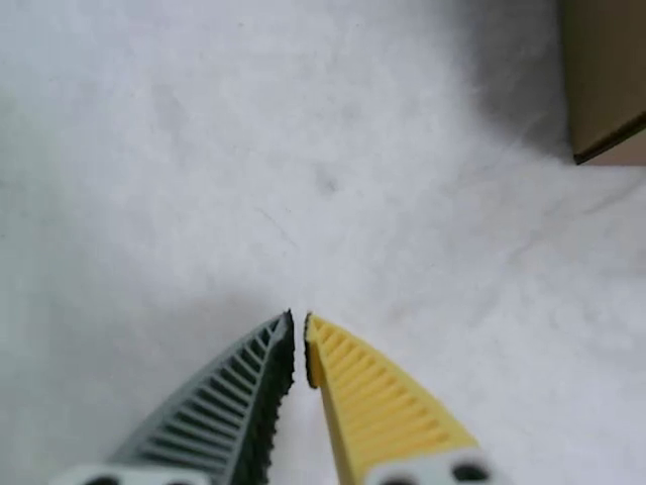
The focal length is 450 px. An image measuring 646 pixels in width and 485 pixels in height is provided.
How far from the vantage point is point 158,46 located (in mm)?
167

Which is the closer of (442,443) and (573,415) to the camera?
(442,443)

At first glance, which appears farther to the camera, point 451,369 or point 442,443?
point 451,369

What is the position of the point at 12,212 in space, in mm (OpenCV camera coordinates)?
(-109, -11, 159)

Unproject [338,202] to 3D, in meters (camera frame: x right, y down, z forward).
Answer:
(0.005, -0.014, 0.156)

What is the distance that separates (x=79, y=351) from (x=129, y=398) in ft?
0.08

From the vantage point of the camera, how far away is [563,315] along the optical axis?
14.7cm

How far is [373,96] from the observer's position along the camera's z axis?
161 mm

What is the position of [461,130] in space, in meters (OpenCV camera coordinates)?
(0.047, -0.039, 0.158)

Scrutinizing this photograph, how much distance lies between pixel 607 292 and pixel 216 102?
0.15 m

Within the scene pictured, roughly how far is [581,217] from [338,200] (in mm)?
81

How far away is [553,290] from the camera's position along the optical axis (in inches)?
5.86

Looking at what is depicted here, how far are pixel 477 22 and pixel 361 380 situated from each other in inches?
5.29

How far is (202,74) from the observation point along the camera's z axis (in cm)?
16.5

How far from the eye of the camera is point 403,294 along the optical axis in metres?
0.15

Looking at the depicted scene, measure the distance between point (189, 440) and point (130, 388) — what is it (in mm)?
74

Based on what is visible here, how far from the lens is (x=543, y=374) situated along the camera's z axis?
14.5cm

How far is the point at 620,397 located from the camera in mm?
143

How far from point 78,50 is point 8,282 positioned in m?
0.09

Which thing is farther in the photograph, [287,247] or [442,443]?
[287,247]

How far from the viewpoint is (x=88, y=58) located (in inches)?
6.61
